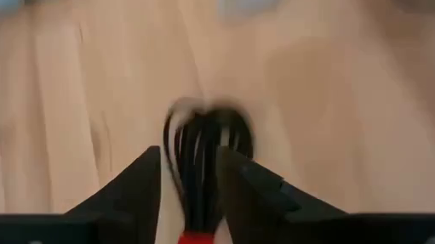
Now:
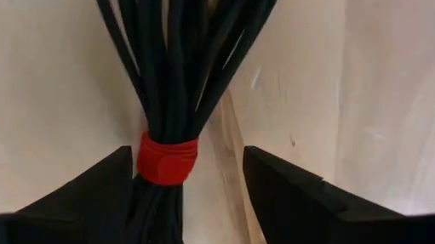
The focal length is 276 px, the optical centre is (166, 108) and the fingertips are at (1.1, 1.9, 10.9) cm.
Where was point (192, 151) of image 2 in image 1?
[210, 243]
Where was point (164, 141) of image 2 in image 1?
[192, 228]
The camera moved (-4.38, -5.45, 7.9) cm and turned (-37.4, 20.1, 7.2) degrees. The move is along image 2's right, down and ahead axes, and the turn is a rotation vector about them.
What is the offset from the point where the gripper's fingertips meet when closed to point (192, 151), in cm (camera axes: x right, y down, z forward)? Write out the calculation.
In image 1: (210, 243)
Lens distortion: small
Without the rotation = (210, 243) rotated by (37.4, -20.1, -7.2) degrees = (113, 52)
Parallax in y = 52 − 151 = -99 px
Pixels from centre = 52 − 108 = -56 px
Depth = (focal length × move down − pixels from centre × move ahead) ÷ parallax = (276 × (-5.45) − (-56) × 7.9) ÷ (-99) = (-1504.2 − (-442.4)) ÷ (-99) = -1061.8 ÷ (-99) = 10.7 cm
Right of the camera = (x − centre x) × depth ÷ focal length = (192 − 166) × 10.7 ÷ 276 = 1.0 cm
Down from the camera = (y − centre y) × depth ÷ focal length = (151 − 108) × 10.7 ÷ 276 = 1.7 cm
Offset = (right, down, depth) − fingertips = (1.0, 1.7, 10.7) − (1.1, 1.9, 10.9) = (-0.1, -0.2, -0.2) cm
Between the fingers? yes
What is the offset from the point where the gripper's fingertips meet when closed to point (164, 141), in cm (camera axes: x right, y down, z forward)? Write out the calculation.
In image 1: (192, 228)
Lens distortion: small
Without the rotation = (192, 228) rotated by (37.4, -20.1, -7.2) degrees = (94, 41)
Parallax in y = 41 − 141 = -100 px
Pixels from centre = 41 − 108 = -67 px
Depth = (focal length × move down − pixels from centre × move ahead) ÷ parallax = (276 × (-5.45) − (-67) × 7.9) ÷ (-100) = (-1504.2 − (-529.3)) ÷ (-100) = -974.9 ÷ (-100) = 9.7 cm
Right of the camera = (x − centre x) × depth ÷ focal length = (164 − 166) × 9.7 ÷ 276 = -0.1 cm
Down from the camera = (y − centre y) × depth ÷ focal length = (141 − 108) × 9.7 ÷ 276 = 1.2 cm
Offset = (right, down, depth) − fingertips = (-0.1, 1.2, 9.7) − (1.1, 1.9, 10.9) = (-1.2, -0.7, -1.2) cm
Between the fingers? maybe
